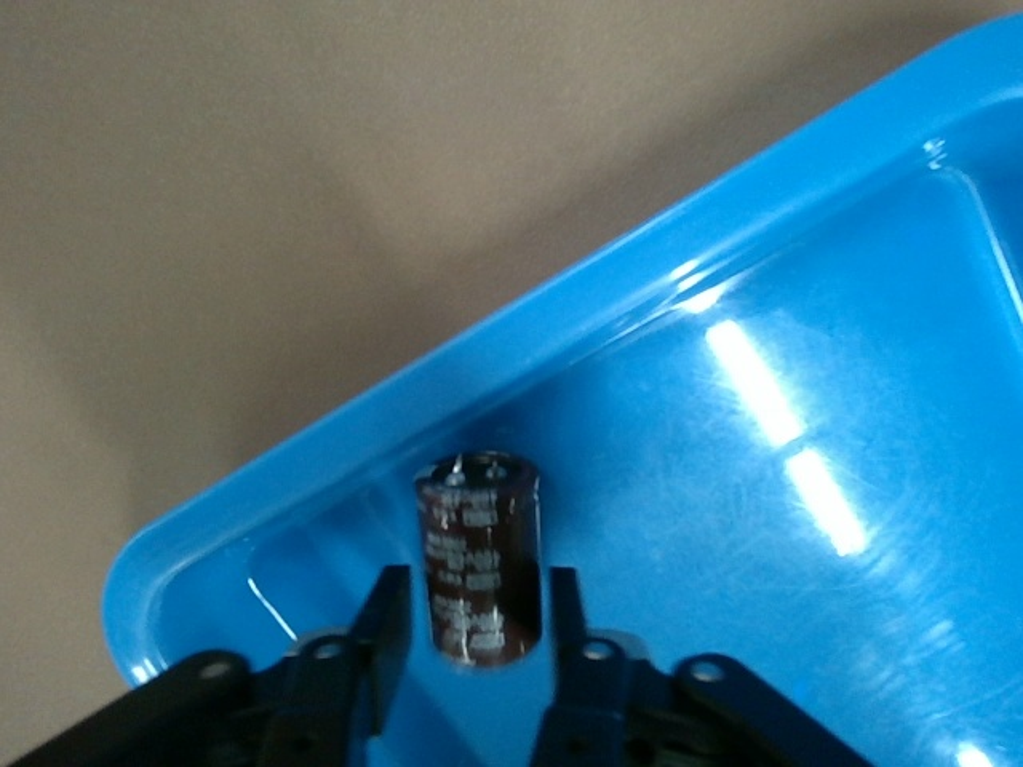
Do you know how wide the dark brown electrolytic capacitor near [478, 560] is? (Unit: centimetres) 2.6 centimetres
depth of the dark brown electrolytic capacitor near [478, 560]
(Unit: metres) 0.132 metres
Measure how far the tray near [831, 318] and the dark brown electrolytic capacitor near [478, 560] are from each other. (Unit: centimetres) 9.9 centimetres
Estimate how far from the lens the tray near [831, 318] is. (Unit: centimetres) 14.6 centimetres
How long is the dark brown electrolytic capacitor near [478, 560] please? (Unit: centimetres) 4.9 centimetres
